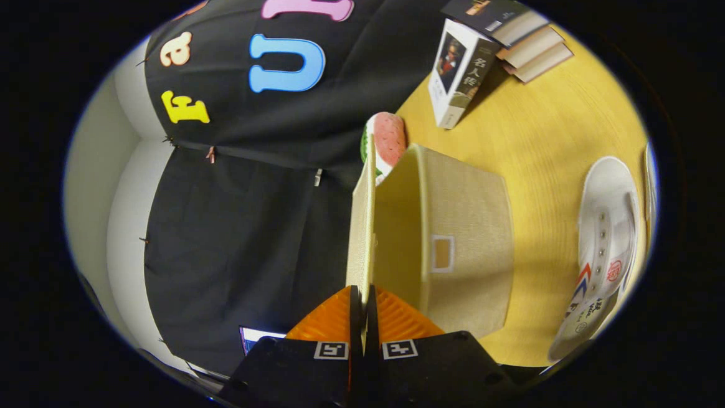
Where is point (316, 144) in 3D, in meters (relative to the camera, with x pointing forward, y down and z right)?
(0.974, -0.342, -0.234)

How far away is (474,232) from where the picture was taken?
195mm

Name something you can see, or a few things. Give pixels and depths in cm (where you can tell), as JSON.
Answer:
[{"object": "white canvas shoe", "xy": [604, 246]}, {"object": "beige woven-fabric storage box", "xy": [466, 246], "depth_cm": 18.5}, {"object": "yellow wood-grain table", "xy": [545, 141]}]

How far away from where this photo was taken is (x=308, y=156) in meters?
1.052

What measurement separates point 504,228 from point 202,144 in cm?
152.3

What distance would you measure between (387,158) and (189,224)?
3.842ft

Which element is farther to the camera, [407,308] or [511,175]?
[511,175]

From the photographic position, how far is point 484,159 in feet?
1.010

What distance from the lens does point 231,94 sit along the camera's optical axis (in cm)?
64.3

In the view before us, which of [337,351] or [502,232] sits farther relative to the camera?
[502,232]

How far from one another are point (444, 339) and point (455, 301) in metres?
0.119

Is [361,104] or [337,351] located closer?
[337,351]

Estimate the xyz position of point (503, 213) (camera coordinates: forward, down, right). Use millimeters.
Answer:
(230, 14, 191)

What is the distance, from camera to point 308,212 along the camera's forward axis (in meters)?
1.040

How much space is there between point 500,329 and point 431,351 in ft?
0.896

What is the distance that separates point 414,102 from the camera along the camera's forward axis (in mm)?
590

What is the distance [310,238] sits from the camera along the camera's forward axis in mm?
1006

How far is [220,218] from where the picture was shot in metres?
0.929
